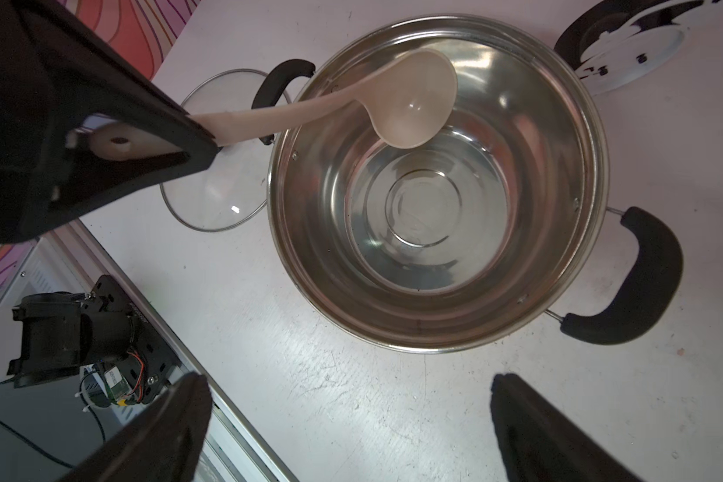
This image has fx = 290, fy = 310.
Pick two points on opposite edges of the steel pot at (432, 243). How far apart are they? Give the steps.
True span ~ 25.5 cm
Edge pixels: (362, 338), (516, 29)
Span in the image = sqrt((516 - 362)**2 + (338 - 29)**2) = 345 px
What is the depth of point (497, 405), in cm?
9.2
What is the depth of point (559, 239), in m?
0.220
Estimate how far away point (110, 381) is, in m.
0.416
